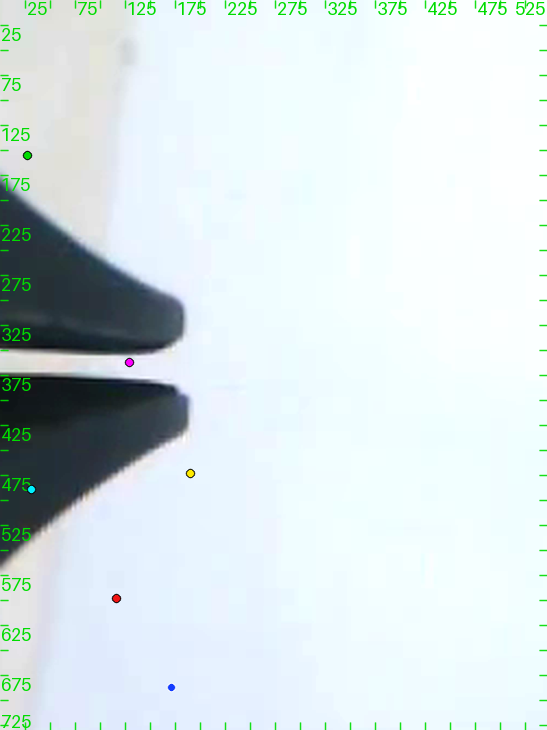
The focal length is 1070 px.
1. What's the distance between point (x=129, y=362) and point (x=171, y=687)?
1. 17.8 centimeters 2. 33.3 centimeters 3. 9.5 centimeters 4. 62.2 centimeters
4
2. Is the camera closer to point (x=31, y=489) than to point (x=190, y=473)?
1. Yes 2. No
1
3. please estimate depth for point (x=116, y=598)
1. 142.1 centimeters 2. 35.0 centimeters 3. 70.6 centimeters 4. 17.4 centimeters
3
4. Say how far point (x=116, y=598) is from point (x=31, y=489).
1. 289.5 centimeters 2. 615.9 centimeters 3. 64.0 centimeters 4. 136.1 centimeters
3
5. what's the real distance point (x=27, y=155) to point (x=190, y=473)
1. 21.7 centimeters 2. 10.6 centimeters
1
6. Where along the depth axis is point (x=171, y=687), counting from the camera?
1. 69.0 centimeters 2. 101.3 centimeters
1
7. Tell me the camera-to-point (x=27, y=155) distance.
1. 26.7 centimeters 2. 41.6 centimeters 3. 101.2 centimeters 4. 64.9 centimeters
4
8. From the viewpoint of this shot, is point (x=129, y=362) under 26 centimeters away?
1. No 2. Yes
2
